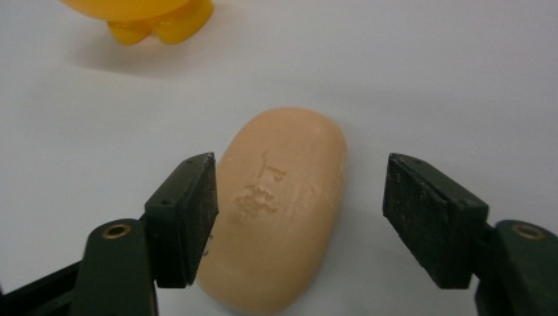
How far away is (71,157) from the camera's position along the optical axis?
18.1 centimetres

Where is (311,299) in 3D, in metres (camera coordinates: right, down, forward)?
(0.013, 0.057, 0.114)

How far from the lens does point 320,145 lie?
12.3cm

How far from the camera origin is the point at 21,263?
0.15m

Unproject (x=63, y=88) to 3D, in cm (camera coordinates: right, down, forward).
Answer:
(-16.4, -5.3, 21.7)

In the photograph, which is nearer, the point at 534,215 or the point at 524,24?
the point at 534,215

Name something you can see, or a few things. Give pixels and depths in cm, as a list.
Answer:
- soap (283, 203): 11.2 cm

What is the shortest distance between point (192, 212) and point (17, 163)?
19.1 cm

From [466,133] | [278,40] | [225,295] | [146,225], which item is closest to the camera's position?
[146,225]

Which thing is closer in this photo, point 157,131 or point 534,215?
point 534,215

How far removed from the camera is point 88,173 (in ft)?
0.56

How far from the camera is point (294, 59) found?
0.578 ft

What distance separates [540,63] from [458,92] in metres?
0.04

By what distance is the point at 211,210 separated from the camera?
3.51 inches

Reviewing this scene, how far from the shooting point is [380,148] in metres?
0.14

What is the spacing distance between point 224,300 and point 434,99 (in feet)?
0.44

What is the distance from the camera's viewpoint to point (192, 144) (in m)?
0.16

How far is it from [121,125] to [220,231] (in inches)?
4.65
